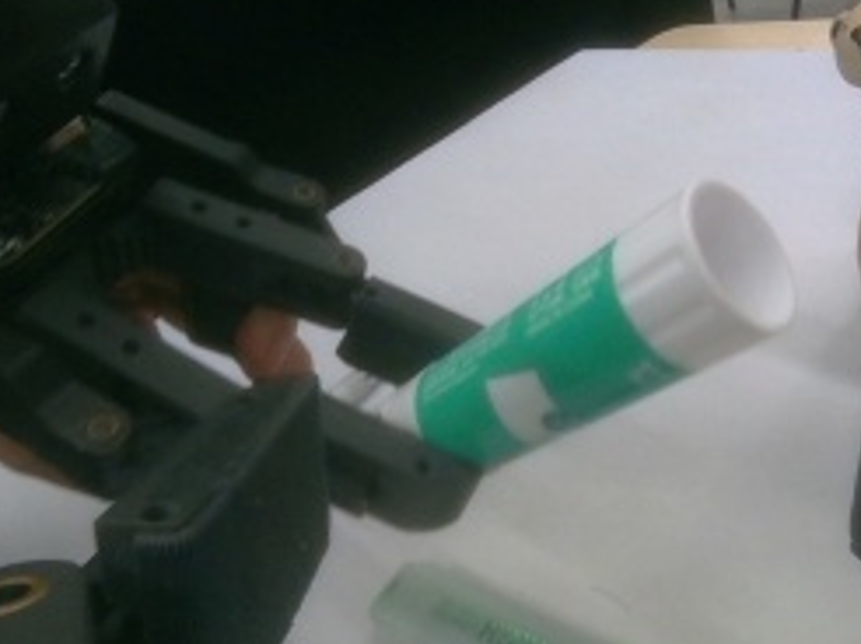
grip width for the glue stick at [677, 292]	2.2 centimetres
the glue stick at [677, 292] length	6.9 centimetres
